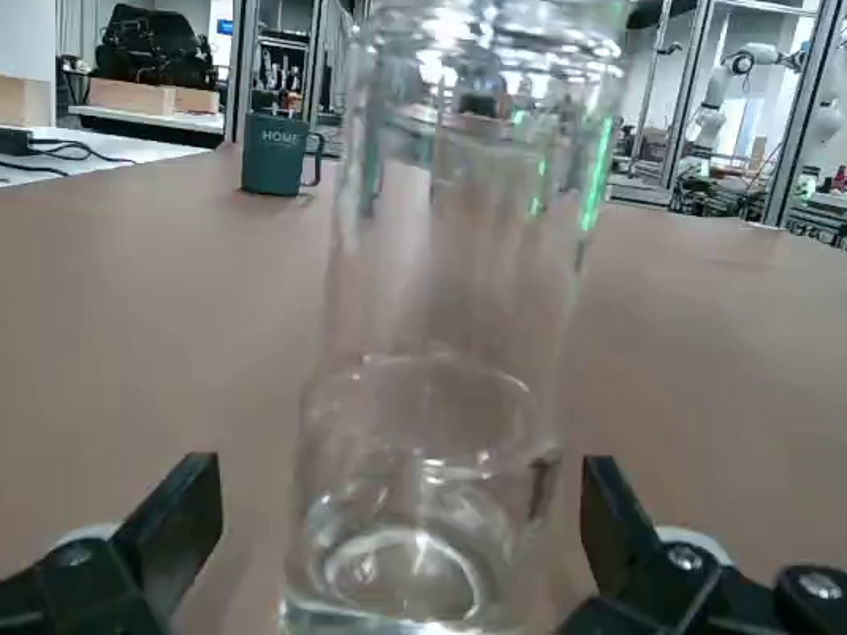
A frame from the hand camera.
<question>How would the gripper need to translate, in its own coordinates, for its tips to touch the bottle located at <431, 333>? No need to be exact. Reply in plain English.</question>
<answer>Head 0.01 meters right, 0.03 meters up and 0.01 meters forward.</answer>
